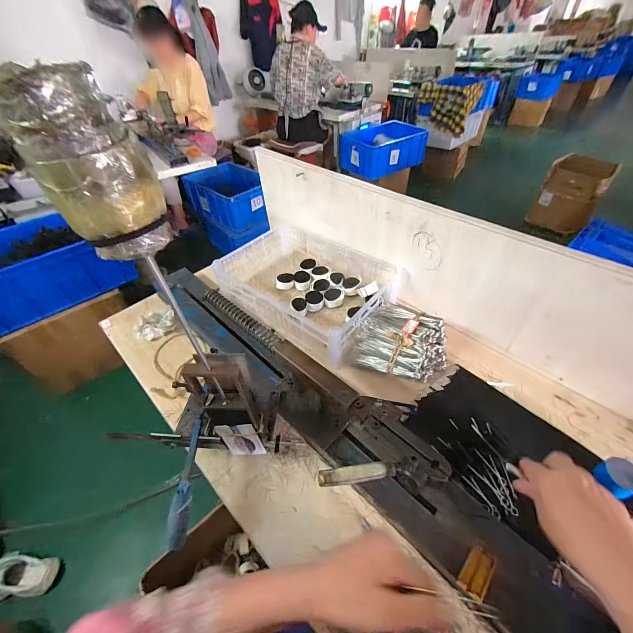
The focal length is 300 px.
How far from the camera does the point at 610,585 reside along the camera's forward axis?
242 millimetres

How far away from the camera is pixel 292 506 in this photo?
48.1 centimetres

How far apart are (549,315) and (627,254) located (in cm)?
75.0

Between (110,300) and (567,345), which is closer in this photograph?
(567,345)

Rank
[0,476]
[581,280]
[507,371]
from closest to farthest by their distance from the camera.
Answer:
[581,280] → [507,371] → [0,476]

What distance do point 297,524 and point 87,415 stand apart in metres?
1.263

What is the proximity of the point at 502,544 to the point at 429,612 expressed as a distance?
22.8cm

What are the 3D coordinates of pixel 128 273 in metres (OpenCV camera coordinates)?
(-0.858, -0.197, 1.373)

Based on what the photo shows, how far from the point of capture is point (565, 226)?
2051mm

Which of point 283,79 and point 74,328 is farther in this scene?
point 283,79

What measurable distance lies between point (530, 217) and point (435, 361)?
7.066 feet

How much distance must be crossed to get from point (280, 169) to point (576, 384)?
83.7 cm

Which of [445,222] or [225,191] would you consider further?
[225,191]

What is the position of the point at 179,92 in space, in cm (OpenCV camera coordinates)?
(-81.6, -133.7, 179.4)

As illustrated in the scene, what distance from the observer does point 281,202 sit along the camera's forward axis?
0.883m

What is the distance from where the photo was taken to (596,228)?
43.56 inches

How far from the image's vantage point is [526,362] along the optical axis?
63.9 cm

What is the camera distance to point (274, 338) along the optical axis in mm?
530

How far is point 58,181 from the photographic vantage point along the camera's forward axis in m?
0.172

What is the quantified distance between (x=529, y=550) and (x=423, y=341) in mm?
339

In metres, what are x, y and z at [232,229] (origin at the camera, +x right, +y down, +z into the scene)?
(-0.522, -0.538, 1.866)

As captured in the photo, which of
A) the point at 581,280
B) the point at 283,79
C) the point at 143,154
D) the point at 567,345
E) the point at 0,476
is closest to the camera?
the point at 143,154

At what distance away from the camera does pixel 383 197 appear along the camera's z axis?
65.2 cm
